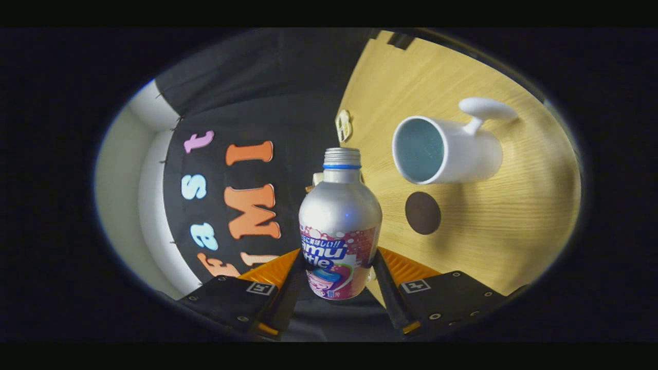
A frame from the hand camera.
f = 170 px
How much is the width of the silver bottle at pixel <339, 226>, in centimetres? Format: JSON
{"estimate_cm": 5.7}
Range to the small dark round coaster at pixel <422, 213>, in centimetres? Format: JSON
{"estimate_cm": 24.6}
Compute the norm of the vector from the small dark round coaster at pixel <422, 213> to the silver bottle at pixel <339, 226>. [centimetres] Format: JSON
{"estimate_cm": 20.5}
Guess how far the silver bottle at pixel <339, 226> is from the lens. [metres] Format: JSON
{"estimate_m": 0.101}
